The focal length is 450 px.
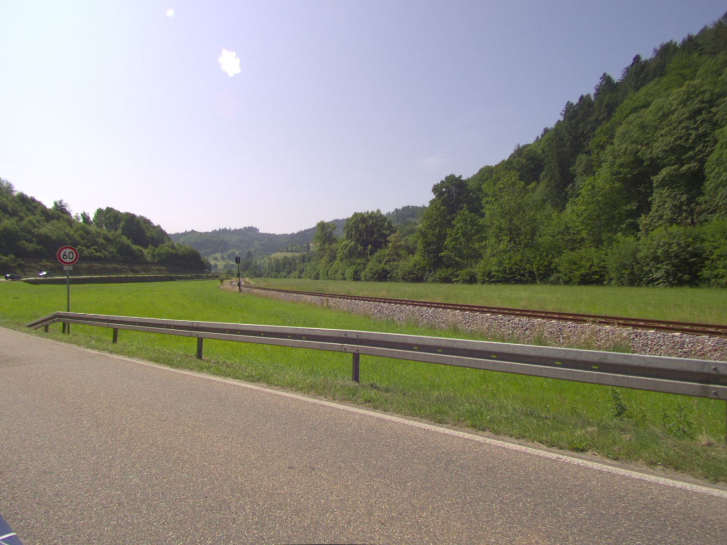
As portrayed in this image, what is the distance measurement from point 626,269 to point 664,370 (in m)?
44.4

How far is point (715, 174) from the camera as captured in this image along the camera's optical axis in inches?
2728

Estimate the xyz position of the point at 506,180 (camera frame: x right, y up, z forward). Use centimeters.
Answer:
(1956, 1224, 6383)

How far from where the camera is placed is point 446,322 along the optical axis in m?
18.2

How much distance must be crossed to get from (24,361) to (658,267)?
5114 cm

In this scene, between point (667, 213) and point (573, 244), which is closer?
point (573, 244)

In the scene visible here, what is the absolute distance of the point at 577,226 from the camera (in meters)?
57.9

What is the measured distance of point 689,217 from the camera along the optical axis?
79.3m

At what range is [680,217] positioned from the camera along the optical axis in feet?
260

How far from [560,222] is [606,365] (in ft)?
221

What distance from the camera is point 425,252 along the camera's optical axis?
80.5 meters

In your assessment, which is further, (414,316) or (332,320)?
(332,320)

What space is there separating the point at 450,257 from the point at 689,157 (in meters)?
43.4

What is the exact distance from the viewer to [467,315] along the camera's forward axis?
19295 mm

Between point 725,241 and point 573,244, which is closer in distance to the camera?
point 725,241

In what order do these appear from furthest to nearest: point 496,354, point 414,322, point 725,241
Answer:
1. point 725,241
2. point 414,322
3. point 496,354

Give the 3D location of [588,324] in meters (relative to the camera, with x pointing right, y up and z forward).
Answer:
(7.21, -1.61, 15.21)

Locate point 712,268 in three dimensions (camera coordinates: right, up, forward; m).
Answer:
(30.67, 0.33, 42.54)

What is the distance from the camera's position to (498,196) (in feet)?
212

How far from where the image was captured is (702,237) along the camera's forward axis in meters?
44.3

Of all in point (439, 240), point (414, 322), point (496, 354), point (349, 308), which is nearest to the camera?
point (496, 354)

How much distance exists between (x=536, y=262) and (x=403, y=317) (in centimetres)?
4271

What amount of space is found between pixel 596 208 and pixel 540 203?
10589 millimetres
